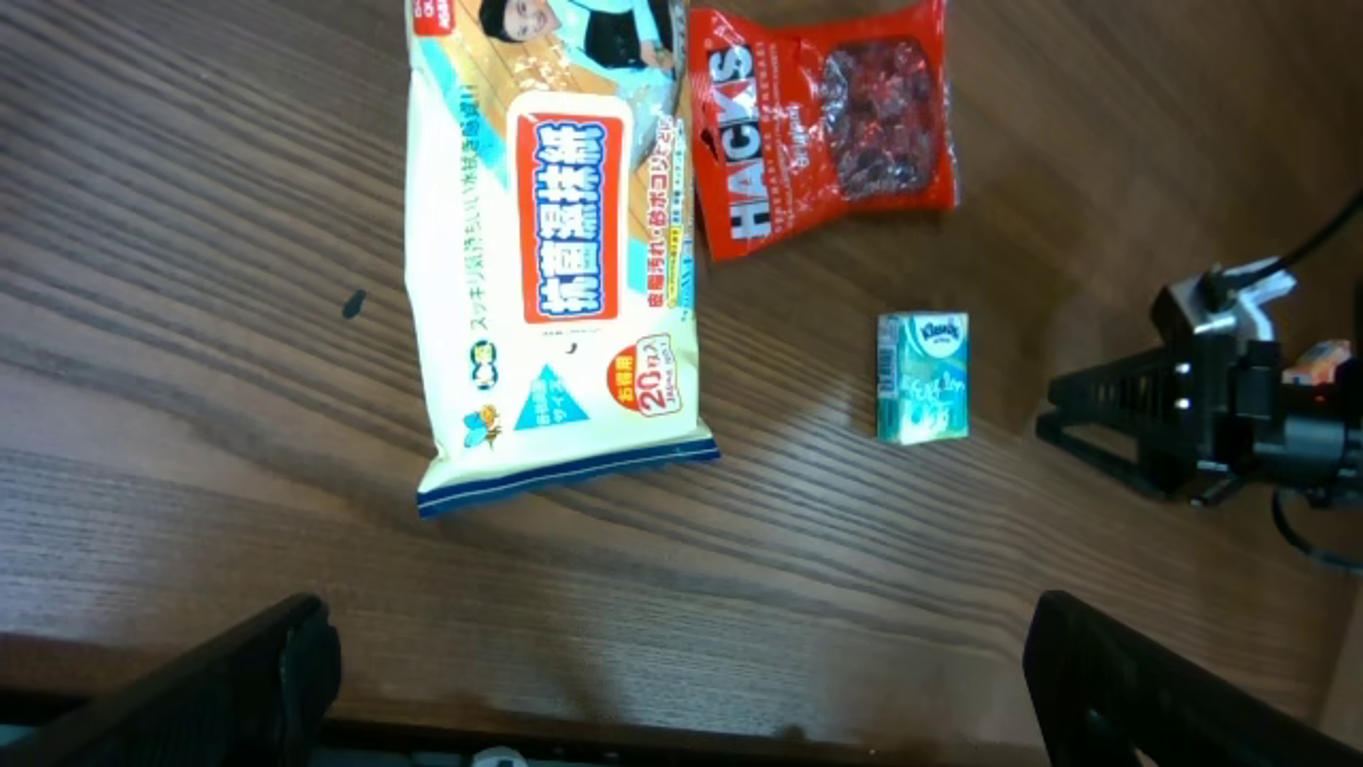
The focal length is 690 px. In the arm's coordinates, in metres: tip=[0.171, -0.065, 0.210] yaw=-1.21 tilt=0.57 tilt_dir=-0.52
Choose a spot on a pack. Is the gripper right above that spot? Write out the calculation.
Pack: pixel (550, 263)
Spot straight below the gripper: (454, 419)
Error right in the image ~ 0.039 m
Error up in the image ~ 0.063 m
Image right, in the arm's axes = (cos(yaw), sin(yaw)) = (cos(-1.21), sin(-1.21)) = (0.353, -0.936)
Image up, in the arm's axes = (-sin(yaw), cos(yaw)) = (0.936, 0.353)
Move = error right * image right + error up * image up = 0.039 * (0.353, -0.936) + 0.063 * (0.936, 0.353) = (0.073, -0.014) m
New position = tip + move = (0.171, -0.065) + (0.073, -0.014) = (0.244, -0.079) m
Distance to move = sqrt(0.073**2 + (-0.014)**2) = 0.074 m
Lined up (within 0.02 m)? 0.074 >= 0.02, so no
